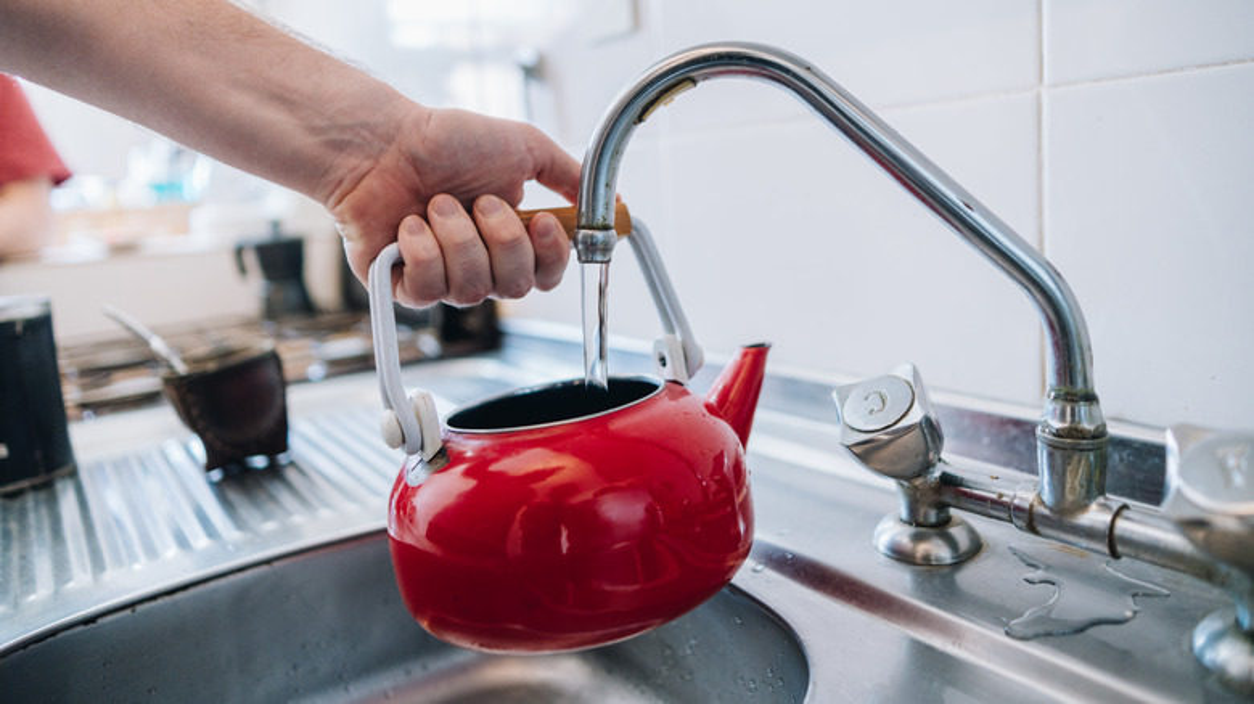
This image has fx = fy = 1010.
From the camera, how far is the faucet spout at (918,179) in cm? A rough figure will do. About 42 centimetres.
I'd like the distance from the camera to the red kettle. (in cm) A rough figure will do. I'd estimate 41 centimetres.
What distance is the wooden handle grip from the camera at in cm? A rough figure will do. Roughly 53 centimetres from the viewpoint.
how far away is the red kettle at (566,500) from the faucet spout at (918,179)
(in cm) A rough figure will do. approx 20 centimetres
